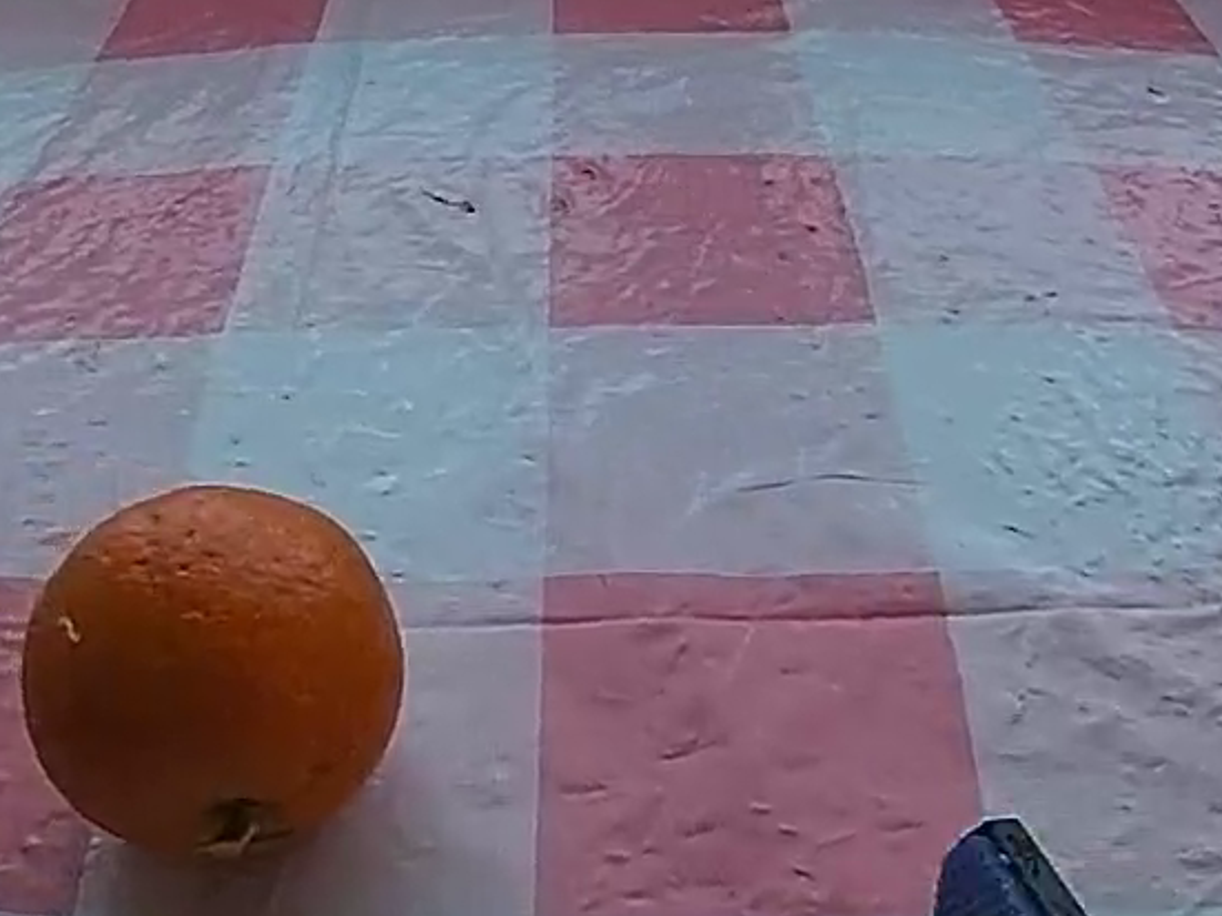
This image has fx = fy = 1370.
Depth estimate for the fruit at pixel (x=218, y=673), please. ~14.1 cm
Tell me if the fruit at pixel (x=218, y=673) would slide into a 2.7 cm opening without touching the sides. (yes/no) no
